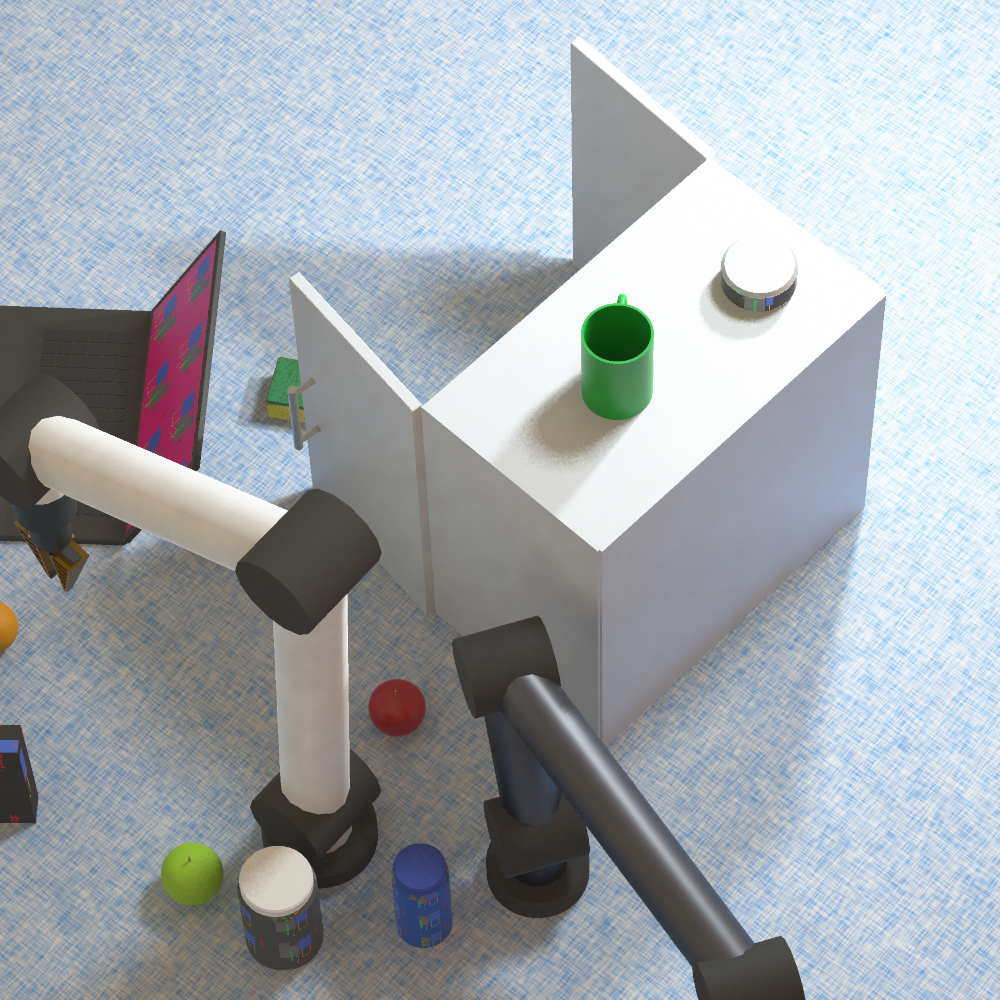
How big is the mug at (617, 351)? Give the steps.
True size ≈ 13.5 cm
Edges: (617, 299), (617, 419)
Apparent size = 419 - 299 = 120 px
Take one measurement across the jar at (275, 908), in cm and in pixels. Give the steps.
True size ≈ 8.7 cm
Edges: (241, 914), (319, 901)
Apparent size = √((319 - 241)² + (914 - 901)²) = 79 px
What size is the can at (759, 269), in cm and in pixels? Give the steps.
True size ≈ 8.9 cm
Edges: (759, 234), (759, 311)
Apparent size = 311 - 234 = 77 px
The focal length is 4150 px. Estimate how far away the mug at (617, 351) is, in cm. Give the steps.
Distance from the camera = focal length · true size / apparent size = 4150 · 13.5 / 120 = 466.9 cm
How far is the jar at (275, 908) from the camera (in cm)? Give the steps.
Distance from the camera = focal length · true size / apparent size = 4150 · 8.7 / 79 = 457.0 cm
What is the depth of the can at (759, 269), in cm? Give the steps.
Distance from the camera = focal length · true size / apparent size = 4150 · 8.9 / 77 = 479.7 cm
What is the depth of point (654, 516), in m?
4.462
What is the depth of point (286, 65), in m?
5.320
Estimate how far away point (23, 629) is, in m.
4.894
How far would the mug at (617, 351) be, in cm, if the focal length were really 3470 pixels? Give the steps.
Distance from the camera = focal length · true size / apparent size = 3470 · 13.5 / 120 = 390.4 cm
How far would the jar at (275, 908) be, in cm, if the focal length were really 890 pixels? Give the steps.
Distance from the camera = focal length · true size / apparent size = 890 · 8.7 / 79 = 98.0 cm
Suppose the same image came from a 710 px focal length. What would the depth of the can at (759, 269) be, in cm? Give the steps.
Distance from the camera = focal length · true size / apparent size = 710 · 8.9 / 77 = 82.1 cm
